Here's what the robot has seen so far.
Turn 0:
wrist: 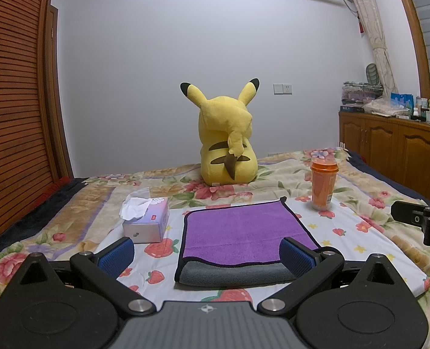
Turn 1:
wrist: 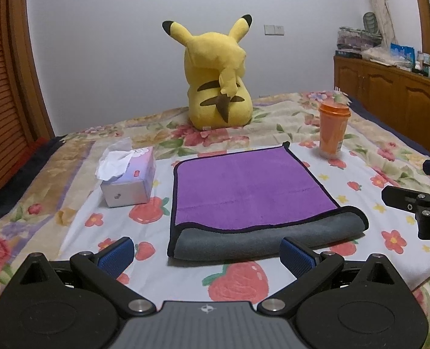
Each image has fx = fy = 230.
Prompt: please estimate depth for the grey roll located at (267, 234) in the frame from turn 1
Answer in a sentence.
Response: The depth is 307 millimeters.

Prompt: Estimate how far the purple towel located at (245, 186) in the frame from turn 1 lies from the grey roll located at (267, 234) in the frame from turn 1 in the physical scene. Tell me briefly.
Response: Straight line: 147 millimeters.

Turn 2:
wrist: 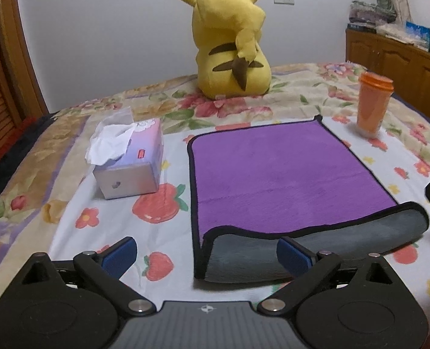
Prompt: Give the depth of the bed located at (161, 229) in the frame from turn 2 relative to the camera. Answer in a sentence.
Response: It's roughly 268 millimeters from the lens.

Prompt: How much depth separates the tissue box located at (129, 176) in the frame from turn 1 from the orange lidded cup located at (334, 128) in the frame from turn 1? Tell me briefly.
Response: Something like 68 millimeters.

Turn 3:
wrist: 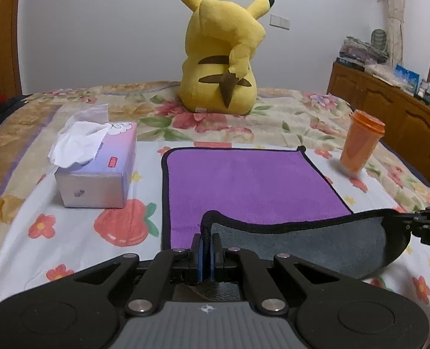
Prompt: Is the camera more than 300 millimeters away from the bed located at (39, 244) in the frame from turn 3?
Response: nope

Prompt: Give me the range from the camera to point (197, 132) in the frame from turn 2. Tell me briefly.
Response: Close to 459 millimeters.

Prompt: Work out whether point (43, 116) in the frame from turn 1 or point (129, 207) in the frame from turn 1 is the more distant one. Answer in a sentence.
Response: The more distant is point (43, 116) in the frame from turn 1.

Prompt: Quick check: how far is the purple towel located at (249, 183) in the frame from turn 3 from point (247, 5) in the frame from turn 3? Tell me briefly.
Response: Approximately 1545 millimeters.

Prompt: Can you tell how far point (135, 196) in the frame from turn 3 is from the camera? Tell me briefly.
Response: Around 291 millimeters.

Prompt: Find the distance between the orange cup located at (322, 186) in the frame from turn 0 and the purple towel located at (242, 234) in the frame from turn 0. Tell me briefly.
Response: Straight line: 262 millimeters.

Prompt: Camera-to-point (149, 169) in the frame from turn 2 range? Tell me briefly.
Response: 301 millimeters from the camera.

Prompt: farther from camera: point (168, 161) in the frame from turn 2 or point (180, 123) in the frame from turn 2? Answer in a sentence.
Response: Point (180, 123) in the frame from turn 2 sits farther back.

